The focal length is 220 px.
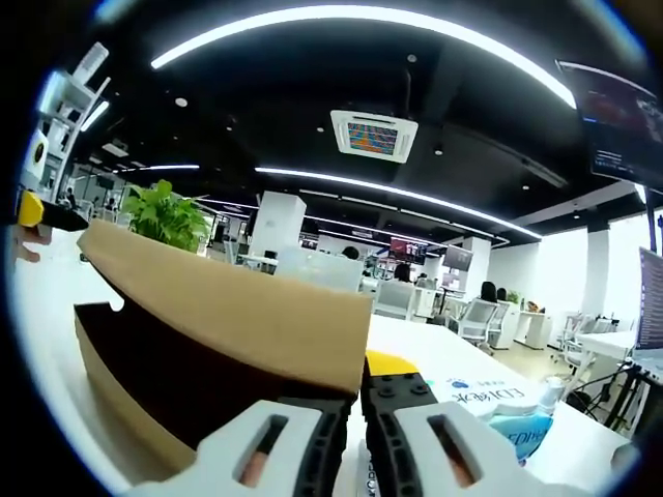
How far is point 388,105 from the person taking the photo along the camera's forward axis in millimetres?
1939

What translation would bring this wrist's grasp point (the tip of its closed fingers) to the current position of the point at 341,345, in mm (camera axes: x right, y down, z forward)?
(-14, -20, -49)

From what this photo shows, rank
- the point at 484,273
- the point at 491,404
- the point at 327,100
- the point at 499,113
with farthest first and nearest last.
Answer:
the point at 484,273 → the point at 327,100 → the point at 499,113 → the point at 491,404

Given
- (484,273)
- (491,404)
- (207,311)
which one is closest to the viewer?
(207,311)

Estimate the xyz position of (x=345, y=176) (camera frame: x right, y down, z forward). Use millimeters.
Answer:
(-54, -1387, 3841)

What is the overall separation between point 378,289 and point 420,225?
265.8 cm

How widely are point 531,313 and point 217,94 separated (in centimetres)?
634.3

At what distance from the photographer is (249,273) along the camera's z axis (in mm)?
99

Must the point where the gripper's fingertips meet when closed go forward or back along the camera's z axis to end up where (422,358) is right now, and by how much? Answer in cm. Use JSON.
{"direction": "forward", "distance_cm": 37.3}

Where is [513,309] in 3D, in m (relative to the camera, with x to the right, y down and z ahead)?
(2.983, 1.031, 3.029)

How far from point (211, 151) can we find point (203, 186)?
4.911ft

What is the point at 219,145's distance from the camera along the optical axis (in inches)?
121.23

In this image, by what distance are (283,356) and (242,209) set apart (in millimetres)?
5306

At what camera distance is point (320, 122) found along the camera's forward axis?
243.4 centimetres

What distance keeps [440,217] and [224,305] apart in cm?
496.8

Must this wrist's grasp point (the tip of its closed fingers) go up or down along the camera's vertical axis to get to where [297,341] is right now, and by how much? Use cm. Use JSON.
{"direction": "up", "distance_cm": 2.1}

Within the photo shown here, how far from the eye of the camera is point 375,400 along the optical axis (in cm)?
6.3

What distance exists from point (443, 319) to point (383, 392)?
318.4 cm

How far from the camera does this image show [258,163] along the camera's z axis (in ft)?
12.074

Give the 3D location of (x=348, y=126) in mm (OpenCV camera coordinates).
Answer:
(1, -1448, 2227)

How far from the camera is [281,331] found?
8.0 cm

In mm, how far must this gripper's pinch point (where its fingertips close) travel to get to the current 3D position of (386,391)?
60

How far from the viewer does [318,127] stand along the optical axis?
2.537m

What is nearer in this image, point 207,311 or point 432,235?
point 207,311

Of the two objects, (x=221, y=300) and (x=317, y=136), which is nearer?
(x=221, y=300)

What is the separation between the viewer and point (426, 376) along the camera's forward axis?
396mm

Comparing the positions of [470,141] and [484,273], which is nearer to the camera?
[470,141]
